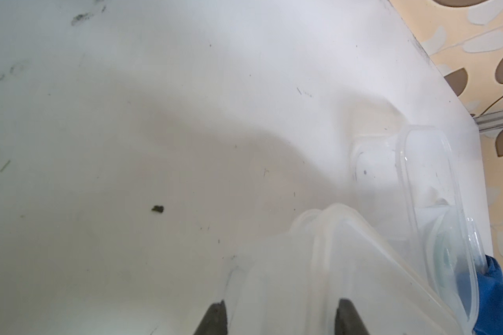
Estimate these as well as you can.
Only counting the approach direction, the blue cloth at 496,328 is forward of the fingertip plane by 174 millimetres.
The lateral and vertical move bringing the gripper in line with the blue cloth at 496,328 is 310 millimetres to the right and 273 millimetres down.
